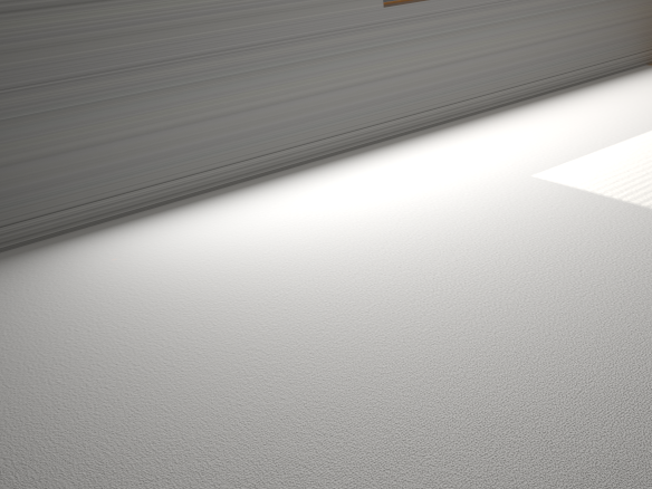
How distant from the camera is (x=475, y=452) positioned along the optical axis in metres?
2.03

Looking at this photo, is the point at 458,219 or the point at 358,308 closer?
the point at 358,308

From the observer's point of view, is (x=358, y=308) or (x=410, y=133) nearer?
(x=358, y=308)

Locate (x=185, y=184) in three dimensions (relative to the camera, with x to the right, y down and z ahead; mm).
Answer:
(-598, -257, 4243)

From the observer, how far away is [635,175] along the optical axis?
3941mm

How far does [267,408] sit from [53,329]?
910 millimetres

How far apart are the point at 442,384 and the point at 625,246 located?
1.11 meters

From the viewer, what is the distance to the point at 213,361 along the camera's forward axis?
260cm

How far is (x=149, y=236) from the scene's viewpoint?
12.4 feet

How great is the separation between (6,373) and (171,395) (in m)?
0.52

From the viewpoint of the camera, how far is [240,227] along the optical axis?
12.4ft

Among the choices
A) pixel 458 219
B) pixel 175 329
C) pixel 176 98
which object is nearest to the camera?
pixel 175 329

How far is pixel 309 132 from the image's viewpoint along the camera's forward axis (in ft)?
15.3

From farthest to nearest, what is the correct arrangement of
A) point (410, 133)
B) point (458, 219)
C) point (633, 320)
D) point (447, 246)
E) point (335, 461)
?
point (410, 133) → point (458, 219) → point (447, 246) → point (633, 320) → point (335, 461)

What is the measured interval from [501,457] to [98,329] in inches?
53.6

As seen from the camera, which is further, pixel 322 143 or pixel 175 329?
pixel 322 143

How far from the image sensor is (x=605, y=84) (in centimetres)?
603

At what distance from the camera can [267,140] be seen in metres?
4.50

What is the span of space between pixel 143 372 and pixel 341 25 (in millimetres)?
2574

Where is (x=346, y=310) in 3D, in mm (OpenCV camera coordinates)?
(60, 190, 2845)

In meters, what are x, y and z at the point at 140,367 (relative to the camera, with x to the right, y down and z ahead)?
(-0.48, 0.32, 2.61)

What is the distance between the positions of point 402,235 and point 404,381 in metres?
1.16

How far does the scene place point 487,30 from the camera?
542 cm
